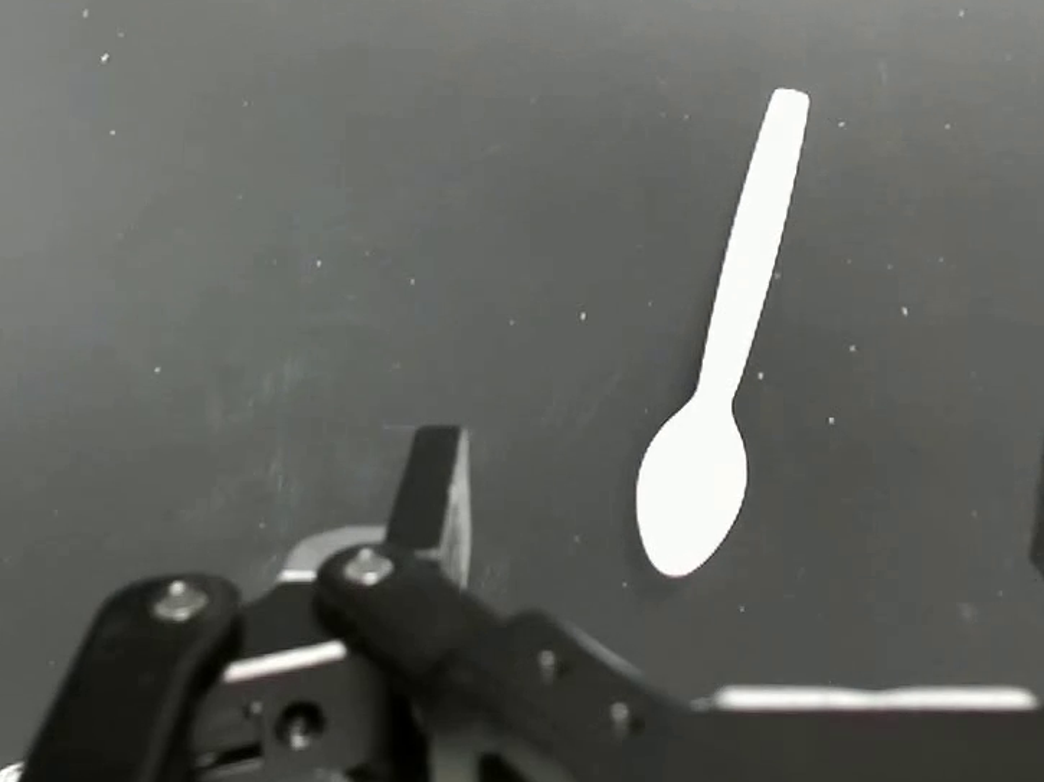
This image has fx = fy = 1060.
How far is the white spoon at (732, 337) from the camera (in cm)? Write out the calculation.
True span: about 15.3 cm
Edges: (665, 574), (803, 93)
Span in the image = sqrt((803 - 665)^2 + (574 - 93)^2) = 500 px
Distance from the camera = focal length * true span / span in the image = 1060 * 15.3 / 500 = 32.4 cm
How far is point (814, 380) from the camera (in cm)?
31.8
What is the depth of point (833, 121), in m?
0.296
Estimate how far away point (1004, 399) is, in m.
0.314
